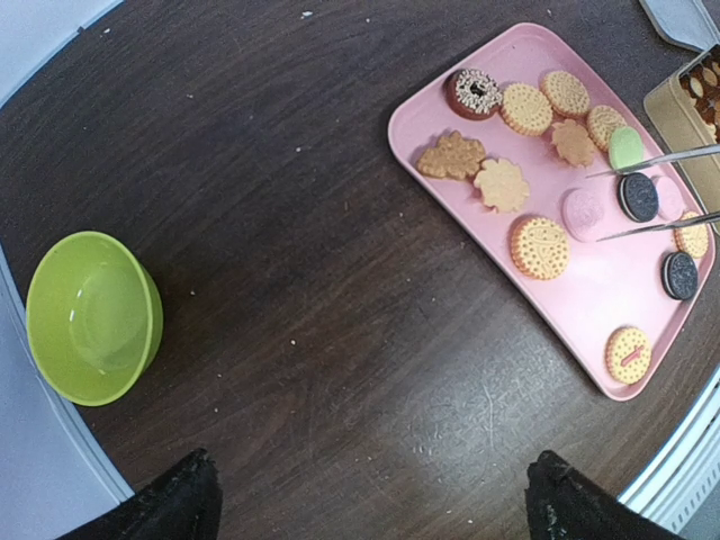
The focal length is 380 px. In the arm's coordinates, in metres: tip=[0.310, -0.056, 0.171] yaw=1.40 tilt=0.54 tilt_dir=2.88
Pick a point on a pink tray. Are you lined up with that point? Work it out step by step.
Pink tray: at (609, 289)
Spot straight below the gripper: (360, 385)
Gap right in the picture ≈ 0.205 m
Gap up in the picture ≈ 0.069 m
Picture right, in the arm's axes = (cos(yaw), sin(yaw)) = (cos(1.40), sin(1.40)) = (0.170, 0.985)
Picture up, in the arm's axes = (-sin(yaw), cos(yaw)) = (-0.985, 0.170)
Move = gap right × picture right + gap up × picture up = 0.205 × (0.170, 0.985) + 0.069 × (-0.985, 0.170) = (-0.033, 0.214) m
Target = tip + move = (0.310, -0.056) + (-0.033, 0.214) = (0.277, 0.158) m
Length of the move = √((-0.033)² + 0.214²) = 0.217 m
Lined up (within 0.02 m)? 0.217 ≥ 0.02, so no
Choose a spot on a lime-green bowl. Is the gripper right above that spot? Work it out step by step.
Lime-green bowl: at (93, 300)
Spot straight below the gripper: (360, 385)
Gap right in the picture ≈ -0.203 m
Gap up in the picture ≈ 0.053 m
Picture right, in the arm's axes = (cos(yaw), sin(yaw)) = (cos(1.40), sin(1.40)) = (0.170, 0.985)
Picture up, in the arm's axes = (-sin(yaw), cos(yaw)) = (-0.985, 0.170)
Move = gap right × picture right + gap up × picture up = -0.203 × (0.170, 0.985) + 0.053 × (-0.985, 0.170) = (-0.087, -0.191) m
Target = tip + move = (0.310, -0.056) + (-0.087, -0.191) = (0.223, -0.247) m
Length of the move = √((-0.087)² + (-0.191)²) = 0.210 m
Lined up (within 0.02 m)? 0.210 ≥ 0.02, so no
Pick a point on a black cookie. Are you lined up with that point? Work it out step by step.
Black cookie: at (636, 188)
Spot straight below the gripper: (360, 385)
Gap right in the picture ≈ 0.241 m
Gap up in the picture ≈ 0.157 m
Picture right, in the arm's axes = (cos(yaw), sin(yaw)) = (cos(1.40), sin(1.40)) = (0.170, 0.985)
Picture up, in the arm's axes = (-sin(yaw), cos(yaw)) = (-0.985, 0.170)
Move = gap right × picture right + gap up × picture up = 0.241 × (0.170, 0.985) + 0.157 × (-0.985, 0.170) = (-0.114, 0.264) m
Target = tip + move = (0.310, -0.056) + (-0.114, 0.264) = (0.196, 0.208) m
Length of the move = √((-0.114)² + 0.264²) = 0.288 m
Lined up (within 0.02 m)? 0.288 ≥ 0.02, so no
